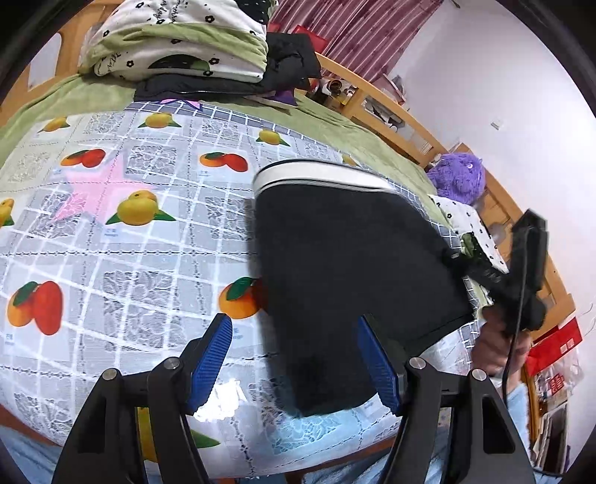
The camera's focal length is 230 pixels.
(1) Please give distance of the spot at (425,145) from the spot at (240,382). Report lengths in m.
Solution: Somewhere around 1.65 m.
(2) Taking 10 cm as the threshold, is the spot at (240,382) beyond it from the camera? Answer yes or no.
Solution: Yes.
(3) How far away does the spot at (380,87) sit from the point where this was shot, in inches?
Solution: The depth is 65 in.
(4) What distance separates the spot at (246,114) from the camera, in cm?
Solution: About 50 cm from the camera.
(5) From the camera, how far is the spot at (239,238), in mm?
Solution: It's 273 mm away.
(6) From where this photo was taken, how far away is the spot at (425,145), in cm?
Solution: The spot at (425,145) sits about 122 cm away.
